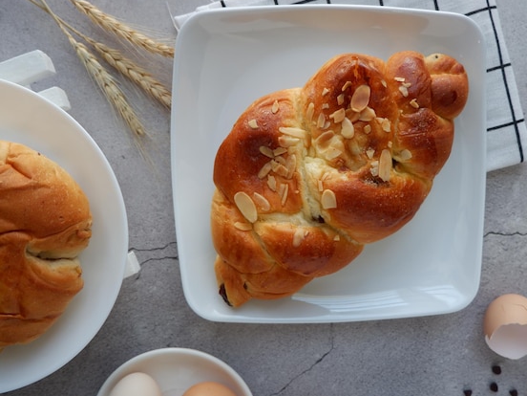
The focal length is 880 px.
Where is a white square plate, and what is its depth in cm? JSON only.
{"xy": [283, 63], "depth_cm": 64.4}
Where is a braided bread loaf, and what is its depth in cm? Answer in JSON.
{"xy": [329, 168], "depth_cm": 58.8}
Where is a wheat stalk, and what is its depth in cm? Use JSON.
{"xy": [132, 72], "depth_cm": 64.4}
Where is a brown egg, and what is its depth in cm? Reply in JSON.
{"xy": [514, 326], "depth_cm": 65.4}
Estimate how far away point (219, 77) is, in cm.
64.1
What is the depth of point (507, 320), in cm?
64.4
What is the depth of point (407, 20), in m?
0.629
